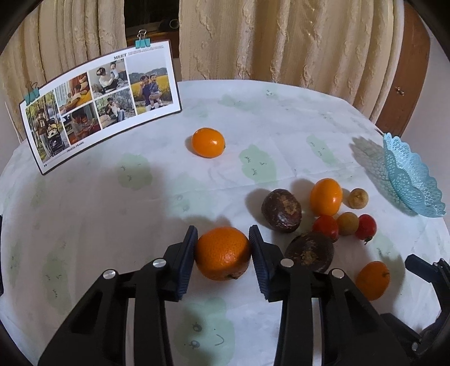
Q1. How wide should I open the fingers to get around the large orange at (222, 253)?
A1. roughly 3.4 cm

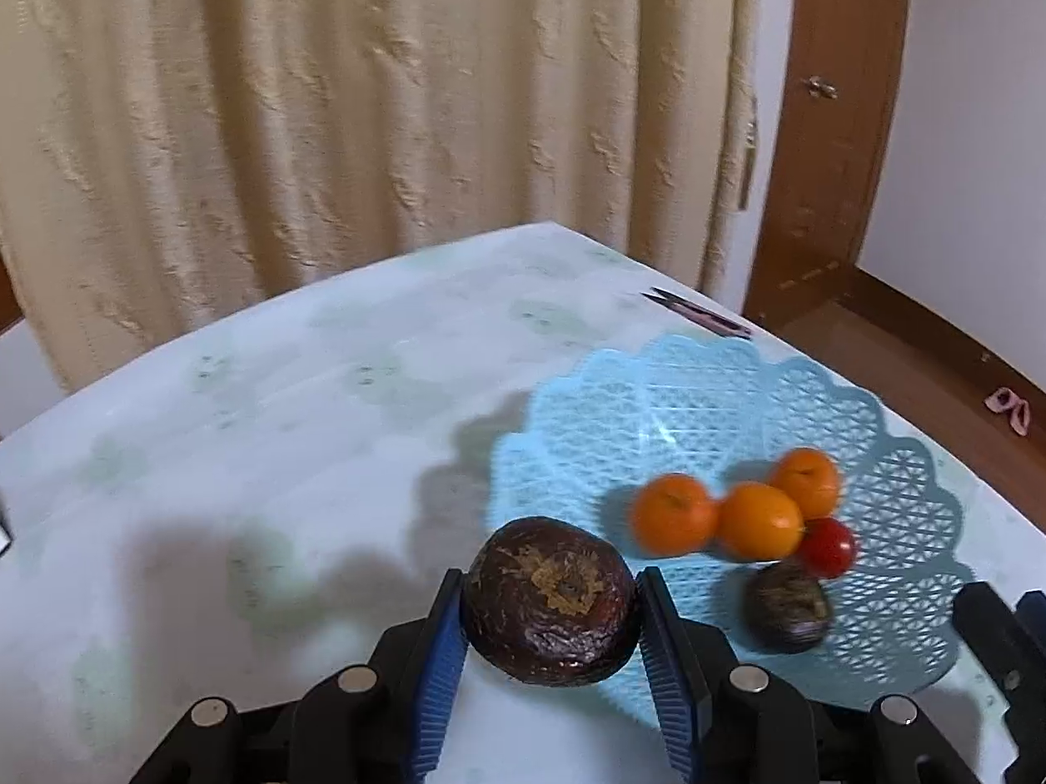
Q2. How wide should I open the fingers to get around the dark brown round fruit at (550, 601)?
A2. roughly 3.7 cm

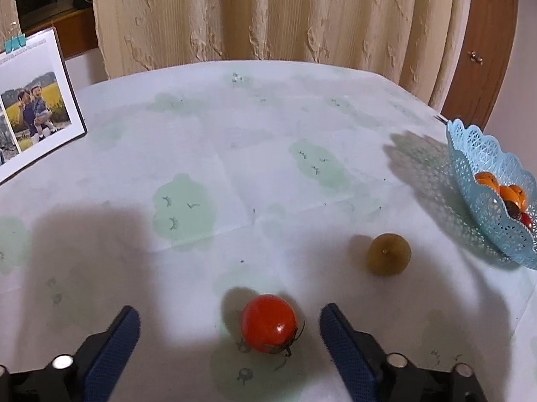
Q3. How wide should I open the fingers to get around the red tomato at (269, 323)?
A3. roughly 2.6 cm

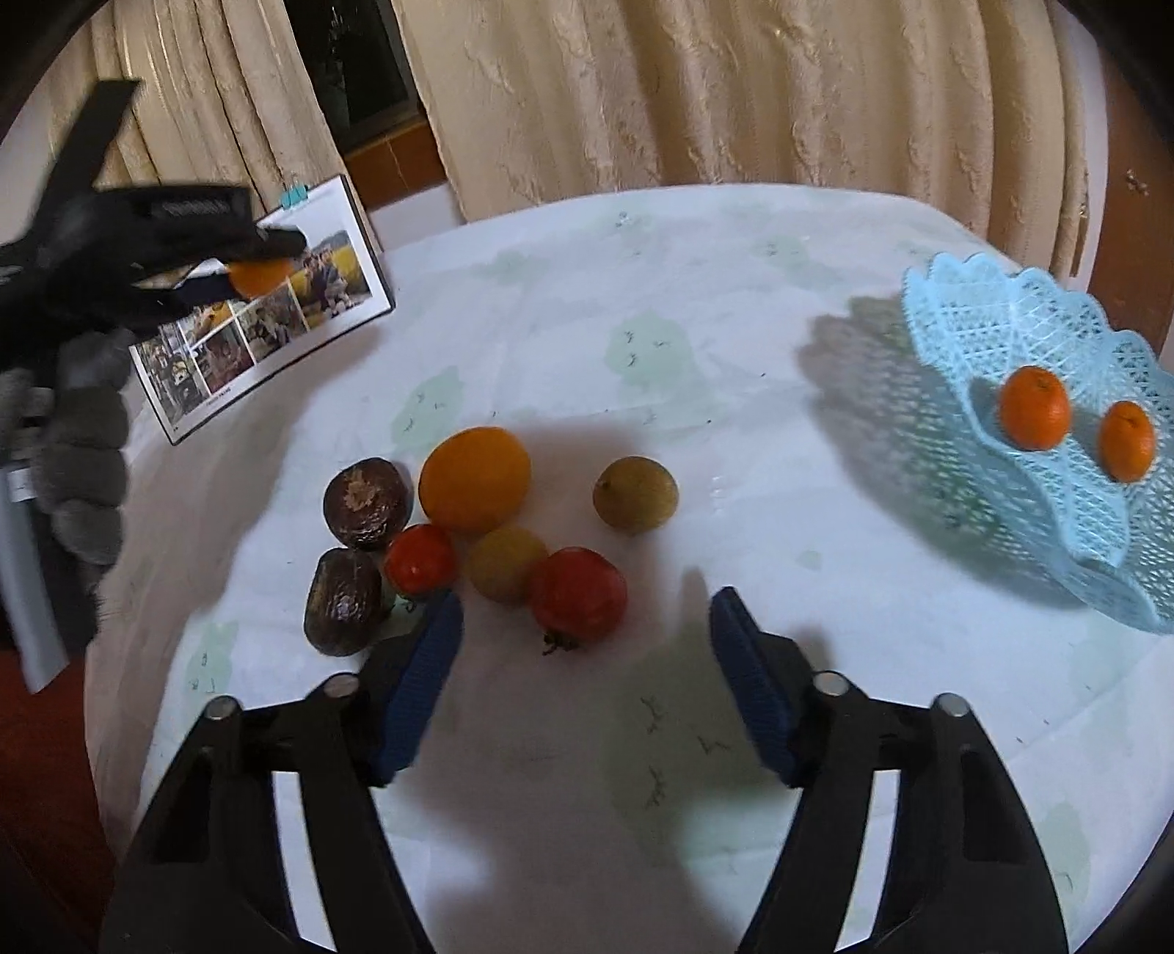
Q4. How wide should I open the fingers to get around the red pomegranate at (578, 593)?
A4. roughly 3.0 cm

